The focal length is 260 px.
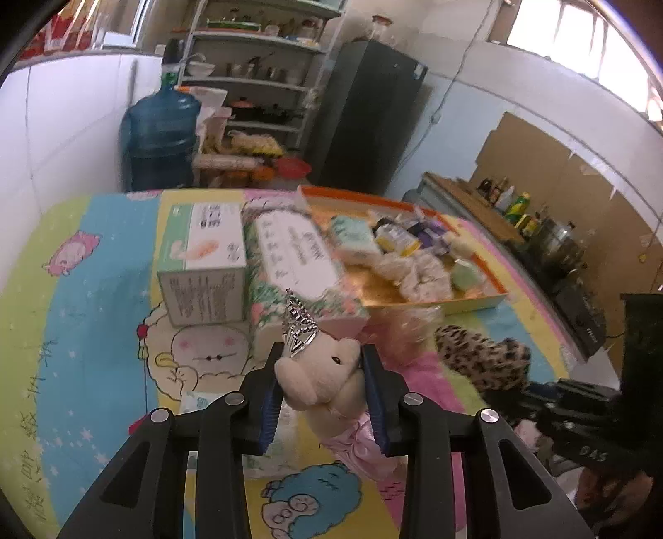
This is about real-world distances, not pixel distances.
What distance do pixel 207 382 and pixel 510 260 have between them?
1079 millimetres

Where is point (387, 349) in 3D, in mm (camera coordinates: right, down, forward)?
(53, 58, 217)

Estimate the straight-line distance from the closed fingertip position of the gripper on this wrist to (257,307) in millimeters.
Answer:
60

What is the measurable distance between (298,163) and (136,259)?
114.3cm

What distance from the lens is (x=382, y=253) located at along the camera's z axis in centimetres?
32.0

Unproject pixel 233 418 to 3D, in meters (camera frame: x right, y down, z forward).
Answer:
(-0.029, 0.041, 0.067)

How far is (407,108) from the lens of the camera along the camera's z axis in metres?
1.64

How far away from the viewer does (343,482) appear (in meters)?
0.14

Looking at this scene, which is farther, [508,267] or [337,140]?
[337,140]

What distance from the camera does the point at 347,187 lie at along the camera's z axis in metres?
2.10

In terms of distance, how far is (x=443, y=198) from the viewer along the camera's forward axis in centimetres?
114.5

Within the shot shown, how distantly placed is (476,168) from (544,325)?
1.46 metres

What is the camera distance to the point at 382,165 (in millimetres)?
2052

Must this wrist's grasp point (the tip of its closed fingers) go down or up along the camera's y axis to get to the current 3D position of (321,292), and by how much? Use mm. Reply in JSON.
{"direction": "up", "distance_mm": 28}

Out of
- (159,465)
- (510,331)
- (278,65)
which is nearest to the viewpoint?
(159,465)

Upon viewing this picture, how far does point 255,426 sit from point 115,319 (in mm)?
192

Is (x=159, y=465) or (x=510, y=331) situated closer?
(x=159, y=465)

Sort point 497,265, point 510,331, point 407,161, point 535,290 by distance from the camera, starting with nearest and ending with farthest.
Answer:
point 510,331
point 497,265
point 535,290
point 407,161

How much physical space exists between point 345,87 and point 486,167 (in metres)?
1.15

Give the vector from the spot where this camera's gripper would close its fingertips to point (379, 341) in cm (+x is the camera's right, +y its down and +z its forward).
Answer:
(4.8, 1.8, 9.7)

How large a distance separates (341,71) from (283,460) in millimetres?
2225

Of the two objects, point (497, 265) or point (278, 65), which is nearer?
point (497, 265)

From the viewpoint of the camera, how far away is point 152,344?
166mm

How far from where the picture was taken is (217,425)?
6.1 centimetres

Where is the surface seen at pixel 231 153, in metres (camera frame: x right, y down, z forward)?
(-0.484, -0.657, 1.109)

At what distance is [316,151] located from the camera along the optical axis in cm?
192.1

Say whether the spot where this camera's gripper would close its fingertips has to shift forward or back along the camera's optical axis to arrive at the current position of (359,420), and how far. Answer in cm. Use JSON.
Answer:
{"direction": "back", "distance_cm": 2.6}
